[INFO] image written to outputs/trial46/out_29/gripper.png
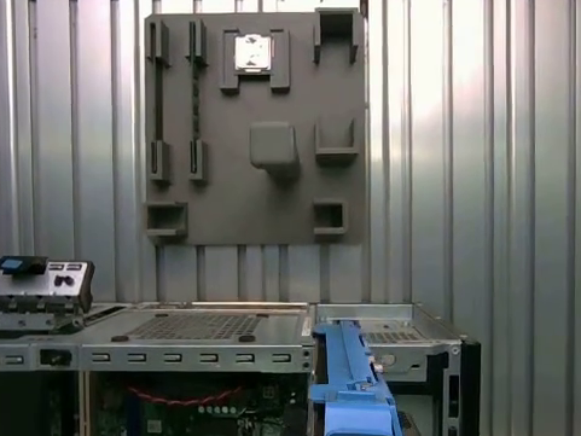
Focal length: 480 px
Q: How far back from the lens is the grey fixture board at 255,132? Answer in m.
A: Approximately 0.319 m.
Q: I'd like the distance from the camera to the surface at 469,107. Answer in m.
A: Close to 0.456 m.
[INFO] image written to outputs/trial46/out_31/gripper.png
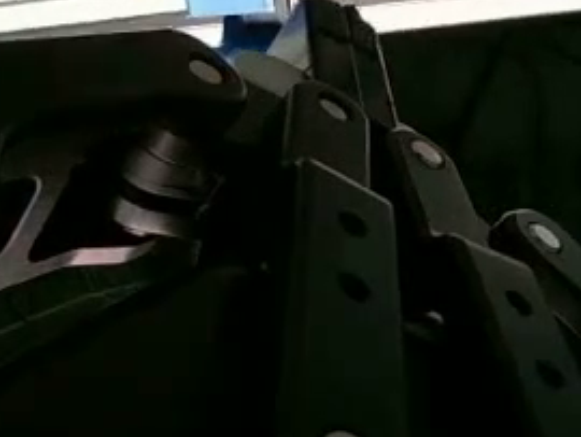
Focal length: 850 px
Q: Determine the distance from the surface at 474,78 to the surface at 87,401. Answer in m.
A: Looks like 1.322 m.
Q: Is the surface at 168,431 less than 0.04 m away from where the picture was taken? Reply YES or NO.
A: NO.
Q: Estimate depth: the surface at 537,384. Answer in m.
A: About 0.086 m.
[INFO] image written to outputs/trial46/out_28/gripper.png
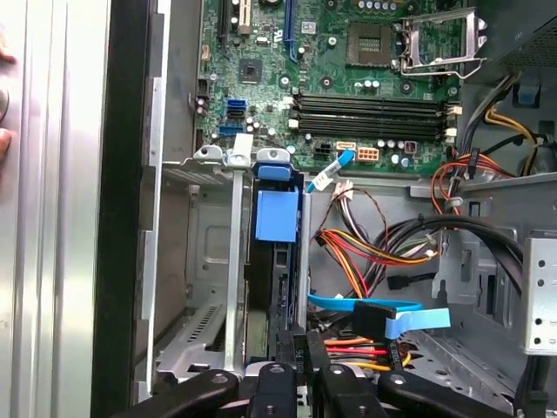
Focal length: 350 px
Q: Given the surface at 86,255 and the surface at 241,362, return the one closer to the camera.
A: Going with the surface at 241,362.
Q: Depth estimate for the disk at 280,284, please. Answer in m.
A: The disk at 280,284 sits about 0.186 m away.
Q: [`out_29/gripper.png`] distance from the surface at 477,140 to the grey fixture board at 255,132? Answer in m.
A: Around 0.245 m, point to point.
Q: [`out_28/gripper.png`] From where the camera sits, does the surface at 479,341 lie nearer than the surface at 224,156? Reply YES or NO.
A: NO.
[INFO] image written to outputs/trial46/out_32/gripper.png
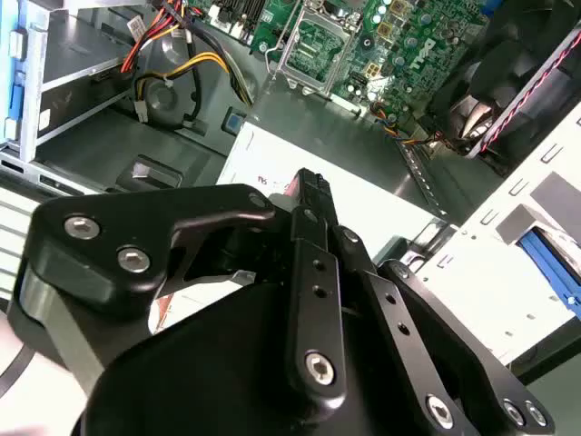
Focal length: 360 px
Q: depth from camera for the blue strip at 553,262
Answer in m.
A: Roughly 0.324 m from the viewpoint.
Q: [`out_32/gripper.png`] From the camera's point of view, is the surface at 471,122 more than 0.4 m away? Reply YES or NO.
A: NO.
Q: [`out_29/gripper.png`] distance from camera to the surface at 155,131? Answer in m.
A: 0.450 m.
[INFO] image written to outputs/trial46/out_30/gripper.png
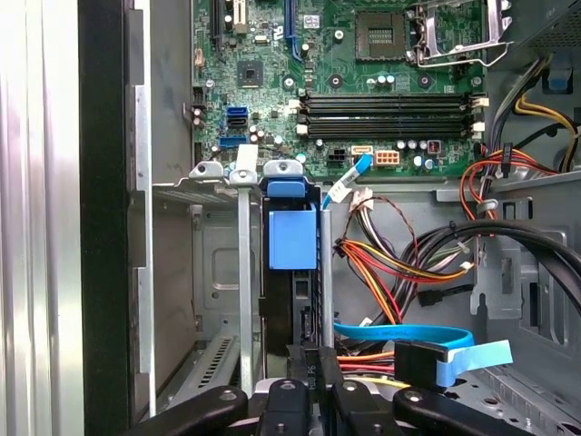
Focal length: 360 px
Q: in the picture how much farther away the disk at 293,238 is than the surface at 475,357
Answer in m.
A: Just about 0.039 m.
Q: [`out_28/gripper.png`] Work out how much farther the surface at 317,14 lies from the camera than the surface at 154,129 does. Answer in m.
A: The surface at 317,14 is 0.150 m farther back.
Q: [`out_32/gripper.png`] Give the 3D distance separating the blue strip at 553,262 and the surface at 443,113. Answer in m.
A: Just about 0.189 m.
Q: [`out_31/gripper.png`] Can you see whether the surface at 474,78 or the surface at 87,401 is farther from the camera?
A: The surface at 474,78.
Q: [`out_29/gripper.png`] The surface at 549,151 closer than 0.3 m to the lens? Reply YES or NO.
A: NO.
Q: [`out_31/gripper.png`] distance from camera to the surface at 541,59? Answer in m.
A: Close to 1.315 m.
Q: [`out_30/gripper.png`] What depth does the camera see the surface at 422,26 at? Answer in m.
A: 0.294 m.
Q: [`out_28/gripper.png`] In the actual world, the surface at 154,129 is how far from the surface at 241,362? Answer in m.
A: Around 0.130 m.
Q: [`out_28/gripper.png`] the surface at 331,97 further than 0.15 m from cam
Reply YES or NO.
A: YES.
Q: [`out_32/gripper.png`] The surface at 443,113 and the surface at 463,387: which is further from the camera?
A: That's the surface at 443,113.
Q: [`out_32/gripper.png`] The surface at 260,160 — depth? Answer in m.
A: 0.209 m.
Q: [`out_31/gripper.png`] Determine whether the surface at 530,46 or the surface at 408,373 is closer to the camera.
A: Looks like the surface at 408,373.
